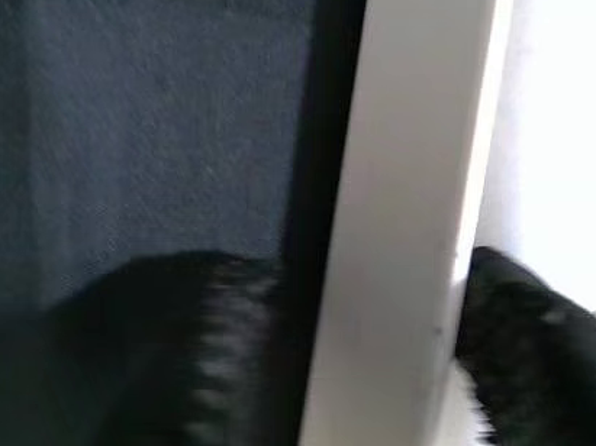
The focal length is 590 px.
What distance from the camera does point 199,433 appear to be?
0.196ft

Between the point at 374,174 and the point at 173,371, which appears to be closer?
the point at 173,371

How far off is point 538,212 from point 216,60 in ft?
0.208

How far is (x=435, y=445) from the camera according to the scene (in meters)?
0.085

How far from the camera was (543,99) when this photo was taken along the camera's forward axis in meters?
0.105

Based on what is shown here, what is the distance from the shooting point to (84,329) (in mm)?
100

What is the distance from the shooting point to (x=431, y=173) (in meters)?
0.088

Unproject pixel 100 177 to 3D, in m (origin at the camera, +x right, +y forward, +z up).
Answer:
(-0.032, 0.097, 0.007)

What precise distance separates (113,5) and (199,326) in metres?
0.053

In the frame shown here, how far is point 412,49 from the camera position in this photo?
9.5cm

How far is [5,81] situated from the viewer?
0.292 ft

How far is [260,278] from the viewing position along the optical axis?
92mm

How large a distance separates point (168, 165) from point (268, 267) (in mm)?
24

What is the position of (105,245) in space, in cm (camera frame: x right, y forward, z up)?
(-3.2, 9.9, -0.4)

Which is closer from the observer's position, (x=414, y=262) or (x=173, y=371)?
(x=173, y=371)

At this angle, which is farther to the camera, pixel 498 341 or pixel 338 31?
pixel 338 31

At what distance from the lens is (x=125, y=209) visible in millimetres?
99

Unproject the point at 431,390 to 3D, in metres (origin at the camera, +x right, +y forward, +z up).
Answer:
(0.020, 0.083, -0.024)

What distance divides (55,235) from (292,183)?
41 mm
